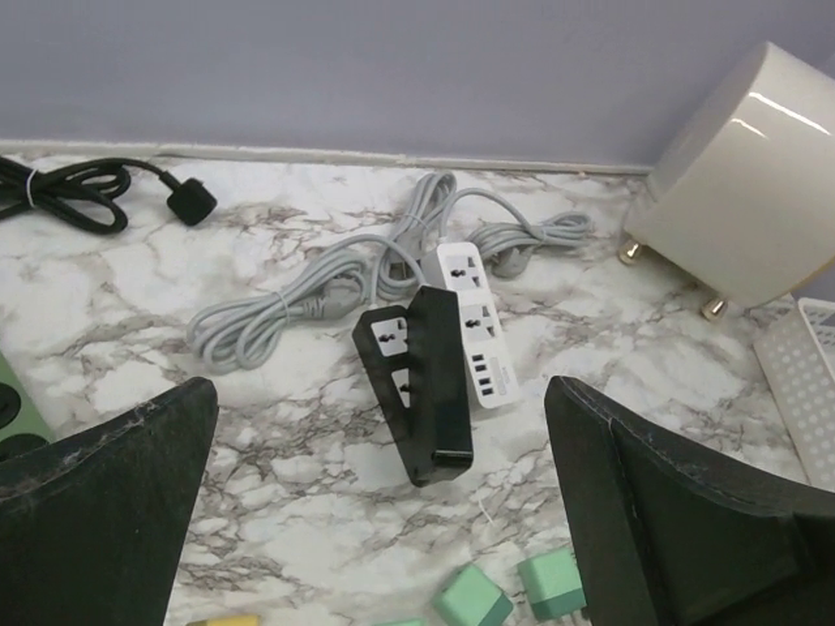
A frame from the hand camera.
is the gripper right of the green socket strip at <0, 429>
Yes.
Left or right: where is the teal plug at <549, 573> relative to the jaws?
Right, as far as I can tell.
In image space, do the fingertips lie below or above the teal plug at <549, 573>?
In the photo, the fingertips are above the teal plug at <549, 573>.
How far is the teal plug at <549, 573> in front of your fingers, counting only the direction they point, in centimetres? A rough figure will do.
Something like 5 cm.
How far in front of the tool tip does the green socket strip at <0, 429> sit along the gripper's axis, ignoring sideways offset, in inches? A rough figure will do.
Roughly 4 in.
